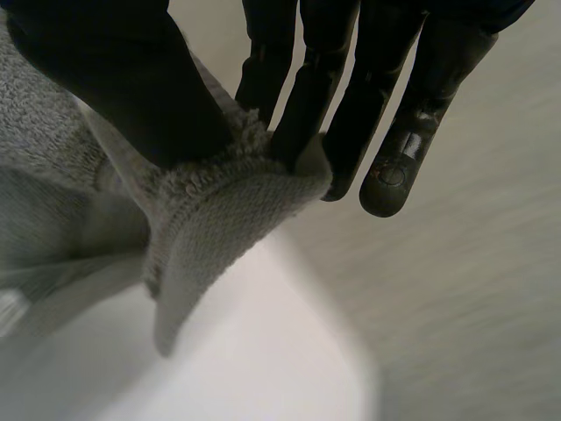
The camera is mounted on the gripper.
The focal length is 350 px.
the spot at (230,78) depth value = 622 mm.
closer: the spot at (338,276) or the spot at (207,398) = The spot at (207,398).
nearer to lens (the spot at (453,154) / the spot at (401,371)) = The spot at (453,154).
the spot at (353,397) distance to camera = 543 mm.
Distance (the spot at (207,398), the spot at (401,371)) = 425 mm.
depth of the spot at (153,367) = 302 mm.
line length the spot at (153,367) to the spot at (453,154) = 492 mm.
